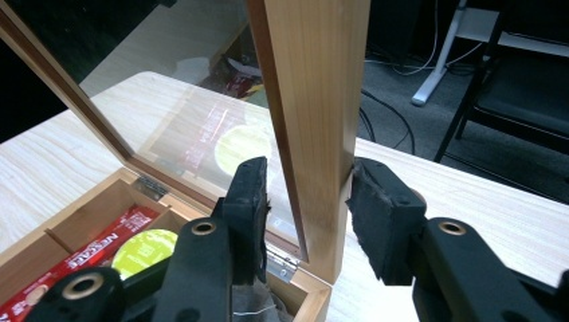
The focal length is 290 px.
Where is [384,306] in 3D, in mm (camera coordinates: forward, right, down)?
(259, 90, 130)

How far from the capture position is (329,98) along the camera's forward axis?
0.233 feet

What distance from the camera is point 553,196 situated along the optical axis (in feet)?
3.73

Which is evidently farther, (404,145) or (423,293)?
(404,145)

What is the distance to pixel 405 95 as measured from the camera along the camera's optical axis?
1.65 m

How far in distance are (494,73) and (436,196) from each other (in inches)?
34.16

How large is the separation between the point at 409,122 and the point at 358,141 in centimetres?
119.6

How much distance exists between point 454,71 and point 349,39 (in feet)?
7.03

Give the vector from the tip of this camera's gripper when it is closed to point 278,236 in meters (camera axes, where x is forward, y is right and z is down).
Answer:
(0.099, -0.013, 0.049)

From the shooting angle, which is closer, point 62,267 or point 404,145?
point 62,267

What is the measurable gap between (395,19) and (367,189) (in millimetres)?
1792

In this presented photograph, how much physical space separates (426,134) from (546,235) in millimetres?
1196

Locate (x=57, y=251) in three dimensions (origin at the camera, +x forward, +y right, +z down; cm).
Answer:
(24.8, -19.5, 7.8)

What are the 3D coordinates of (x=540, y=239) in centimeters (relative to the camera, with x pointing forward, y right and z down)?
(30.1, 26.7, 8.2)

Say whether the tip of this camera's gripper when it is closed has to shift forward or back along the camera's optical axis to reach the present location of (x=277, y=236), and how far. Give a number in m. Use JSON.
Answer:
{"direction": "forward", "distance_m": 0.100}

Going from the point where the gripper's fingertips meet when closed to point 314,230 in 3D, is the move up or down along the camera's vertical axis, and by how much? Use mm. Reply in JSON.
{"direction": "down", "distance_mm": 28}

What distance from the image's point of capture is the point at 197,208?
24.8 centimetres

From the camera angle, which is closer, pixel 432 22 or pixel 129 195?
pixel 129 195

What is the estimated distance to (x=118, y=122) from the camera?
22.7 centimetres

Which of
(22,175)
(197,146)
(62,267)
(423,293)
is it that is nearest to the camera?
(423,293)

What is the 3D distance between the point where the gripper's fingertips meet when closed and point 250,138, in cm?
3.5

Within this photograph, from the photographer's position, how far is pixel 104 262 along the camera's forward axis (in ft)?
0.79

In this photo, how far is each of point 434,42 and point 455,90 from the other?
33.3 centimetres

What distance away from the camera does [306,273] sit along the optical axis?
0.21 meters

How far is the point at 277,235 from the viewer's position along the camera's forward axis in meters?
0.21

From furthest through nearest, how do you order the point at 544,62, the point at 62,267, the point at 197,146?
the point at 544,62
the point at 62,267
the point at 197,146

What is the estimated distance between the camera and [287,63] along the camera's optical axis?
0.07 meters
